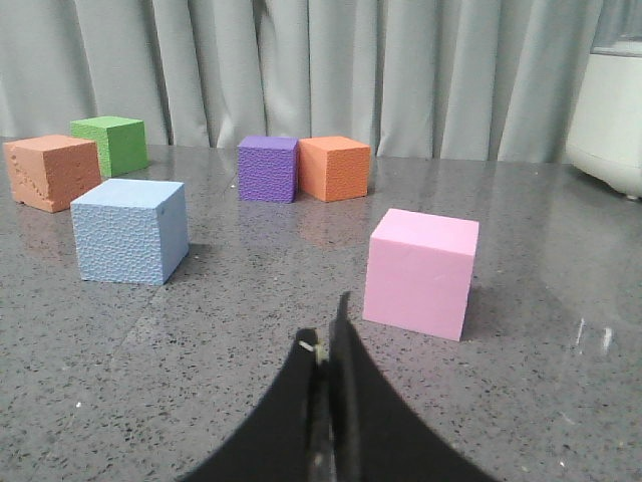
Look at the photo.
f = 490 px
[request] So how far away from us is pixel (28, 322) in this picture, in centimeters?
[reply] Approximately 30.7 centimeters.
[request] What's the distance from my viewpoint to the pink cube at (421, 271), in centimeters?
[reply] Approximately 29.8 centimeters.
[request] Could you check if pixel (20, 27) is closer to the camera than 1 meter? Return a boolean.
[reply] True
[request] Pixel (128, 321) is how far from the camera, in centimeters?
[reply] Approximately 31.2 centimeters.
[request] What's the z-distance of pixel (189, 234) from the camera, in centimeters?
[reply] Approximately 44.8 centimeters.
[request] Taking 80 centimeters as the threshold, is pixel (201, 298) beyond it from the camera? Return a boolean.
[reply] False
